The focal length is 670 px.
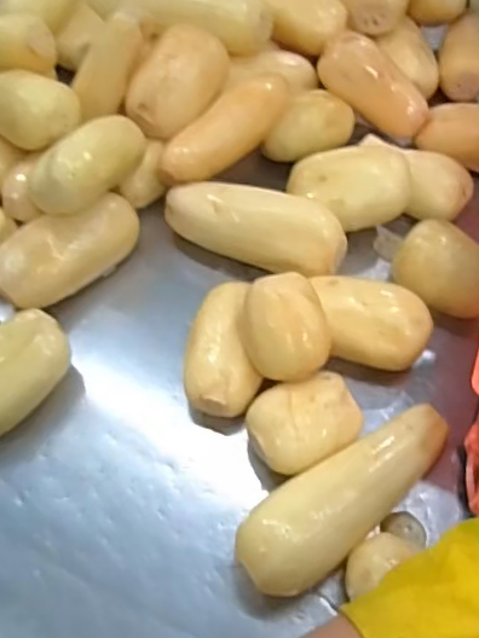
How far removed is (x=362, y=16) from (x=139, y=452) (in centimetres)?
55.4

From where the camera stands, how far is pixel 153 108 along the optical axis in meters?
0.689

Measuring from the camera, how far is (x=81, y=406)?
2.038 feet

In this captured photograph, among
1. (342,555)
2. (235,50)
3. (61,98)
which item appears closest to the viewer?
(342,555)

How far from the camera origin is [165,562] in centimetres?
55.1

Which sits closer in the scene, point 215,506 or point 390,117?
point 215,506

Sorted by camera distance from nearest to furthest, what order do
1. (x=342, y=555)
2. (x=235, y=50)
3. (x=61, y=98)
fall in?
(x=342, y=555) → (x=61, y=98) → (x=235, y=50)

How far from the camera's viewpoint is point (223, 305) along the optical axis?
2.037 feet

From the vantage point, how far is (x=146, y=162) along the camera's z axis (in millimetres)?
706

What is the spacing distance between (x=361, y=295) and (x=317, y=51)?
320mm

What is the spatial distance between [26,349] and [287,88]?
0.368 meters

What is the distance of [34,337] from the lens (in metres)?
0.602

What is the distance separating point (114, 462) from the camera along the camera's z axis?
0.594 meters

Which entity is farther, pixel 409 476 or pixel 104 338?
pixel 104 338

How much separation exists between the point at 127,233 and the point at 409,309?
0.286 meters

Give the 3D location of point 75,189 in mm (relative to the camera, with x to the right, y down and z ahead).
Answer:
(-146, -116, 608)

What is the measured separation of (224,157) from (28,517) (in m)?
0.380

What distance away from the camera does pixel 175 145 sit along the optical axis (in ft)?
2.223

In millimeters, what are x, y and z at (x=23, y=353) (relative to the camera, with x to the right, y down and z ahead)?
(-185, 29, 594)

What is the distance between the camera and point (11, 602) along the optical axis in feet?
1.768

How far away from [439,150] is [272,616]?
1.681 feet

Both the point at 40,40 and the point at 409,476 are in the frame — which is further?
the point at 40,40

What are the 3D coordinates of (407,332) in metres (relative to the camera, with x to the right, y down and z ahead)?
(0.151, 0.012, 0.598)
